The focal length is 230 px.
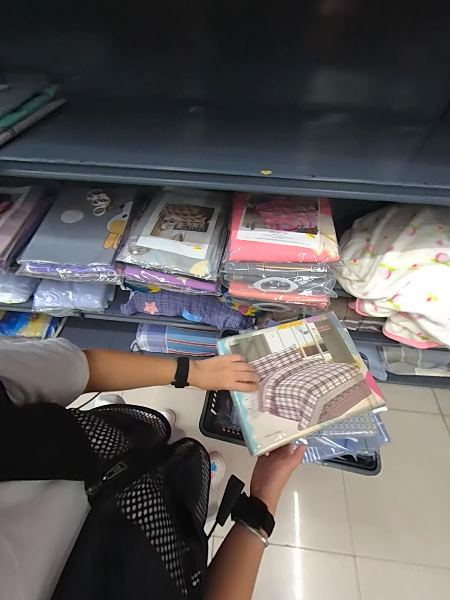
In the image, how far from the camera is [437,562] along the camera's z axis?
3.456 feet

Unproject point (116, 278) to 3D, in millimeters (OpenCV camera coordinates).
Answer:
(-343, -69, 733)

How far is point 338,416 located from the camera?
19.13 inches

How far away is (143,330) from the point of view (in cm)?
132.5

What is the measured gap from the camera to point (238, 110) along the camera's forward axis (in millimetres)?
797

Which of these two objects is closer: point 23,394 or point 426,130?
point 23,394

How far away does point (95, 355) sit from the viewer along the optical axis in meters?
0.391

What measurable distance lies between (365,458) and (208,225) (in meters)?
0.804

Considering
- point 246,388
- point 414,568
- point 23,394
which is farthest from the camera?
point 414,568

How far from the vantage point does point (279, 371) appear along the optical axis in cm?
51.4

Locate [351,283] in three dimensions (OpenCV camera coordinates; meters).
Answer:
(0.392, -0.053, 0.716)

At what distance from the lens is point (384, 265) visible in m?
0.648

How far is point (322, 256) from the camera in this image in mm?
576

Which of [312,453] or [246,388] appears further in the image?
[312,453]

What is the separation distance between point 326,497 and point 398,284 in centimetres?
111.0

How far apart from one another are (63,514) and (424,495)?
1777 mm

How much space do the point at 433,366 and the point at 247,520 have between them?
125.0 cm

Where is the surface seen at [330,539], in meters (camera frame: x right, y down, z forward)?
(0.477, 1.084, 1.044)

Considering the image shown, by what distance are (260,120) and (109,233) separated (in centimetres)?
68.5

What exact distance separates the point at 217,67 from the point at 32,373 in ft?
2.849

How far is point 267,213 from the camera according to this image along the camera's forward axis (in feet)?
2.140

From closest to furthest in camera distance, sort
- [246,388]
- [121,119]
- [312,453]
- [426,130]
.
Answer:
[246,388]
[312,453]
[426,130]
[121,119]

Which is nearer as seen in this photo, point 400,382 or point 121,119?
point 121,119
